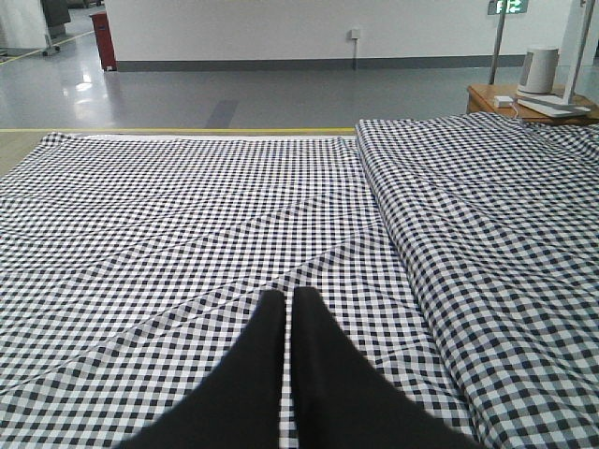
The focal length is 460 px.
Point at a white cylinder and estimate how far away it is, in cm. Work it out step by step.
Position in the image: (537, 77)
Edges: (533, 94), (543, 47)
Apparent size = √((543 − 533)² + (94 − 47)²) = 48 px
Real size ≈ 18.0 cm
Depth = focal length × real size ÷ apparent size = 460 × 18.0 ÷ 48 = 172.5 cm
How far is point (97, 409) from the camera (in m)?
0.62
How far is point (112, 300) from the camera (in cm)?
81.7
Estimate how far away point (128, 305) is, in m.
0.81
